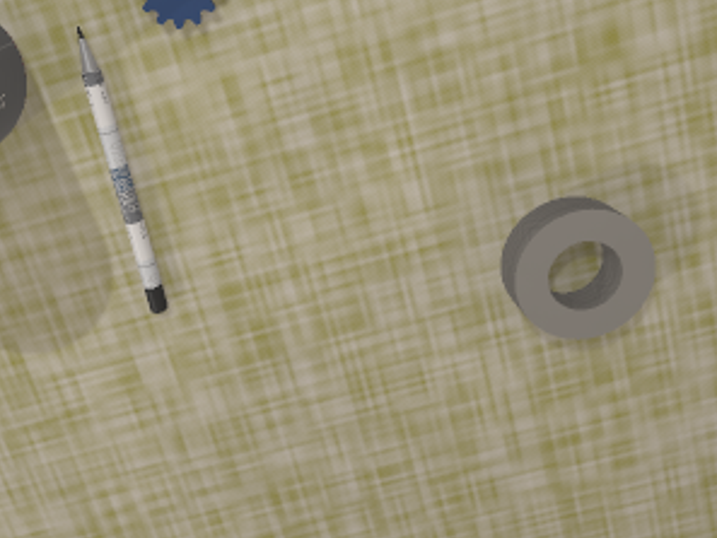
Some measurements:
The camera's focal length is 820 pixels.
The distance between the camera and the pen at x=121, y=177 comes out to 33.7 centimeters.
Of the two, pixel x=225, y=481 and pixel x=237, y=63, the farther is pixel x=225, y=481.
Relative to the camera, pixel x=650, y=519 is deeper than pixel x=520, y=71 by 9.7 centimeters.
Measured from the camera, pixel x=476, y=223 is 38.0 centimeters away.
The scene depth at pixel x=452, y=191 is 37.2 centimeters.
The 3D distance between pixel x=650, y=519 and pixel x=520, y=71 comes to 24.2 centimeters.
